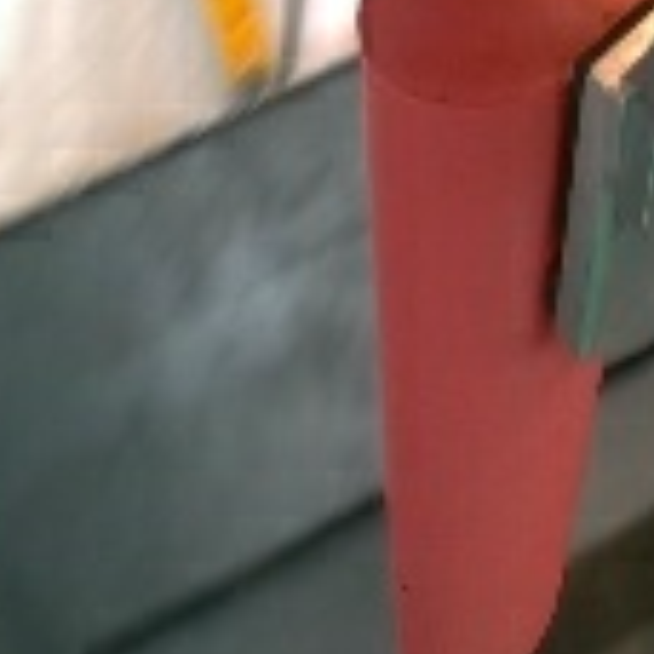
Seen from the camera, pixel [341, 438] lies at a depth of 0.554 m.
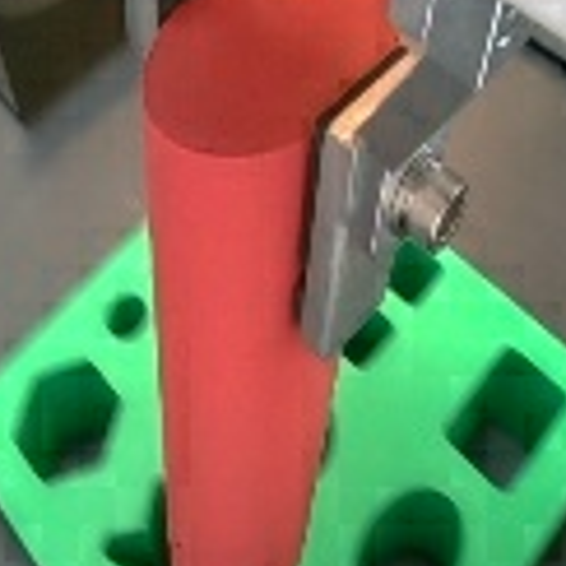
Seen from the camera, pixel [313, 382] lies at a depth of 0.166 m.
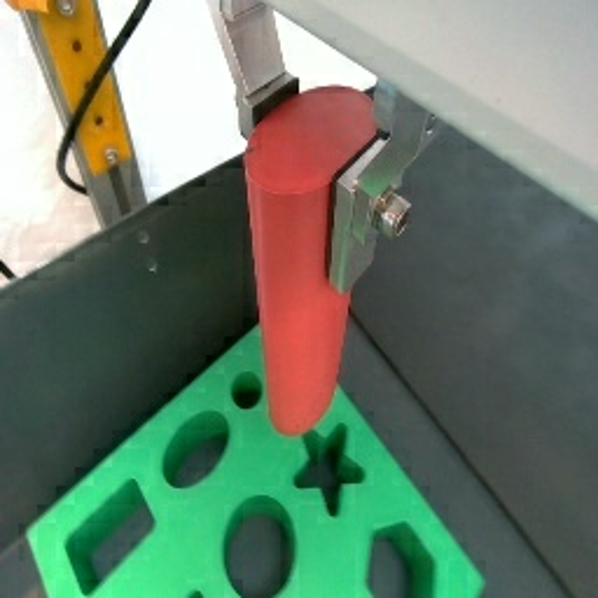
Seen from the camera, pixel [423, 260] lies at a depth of 0.368 m.
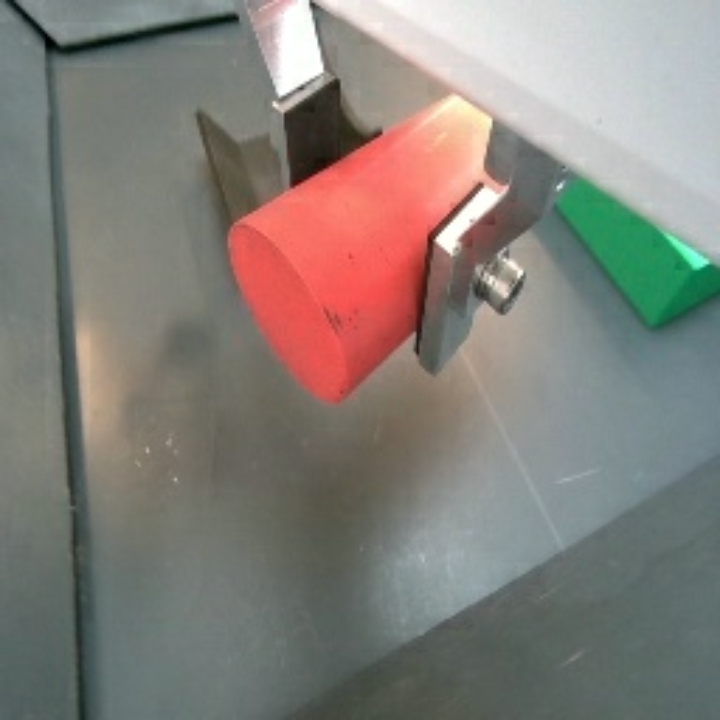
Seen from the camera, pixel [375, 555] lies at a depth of 0.242 m.
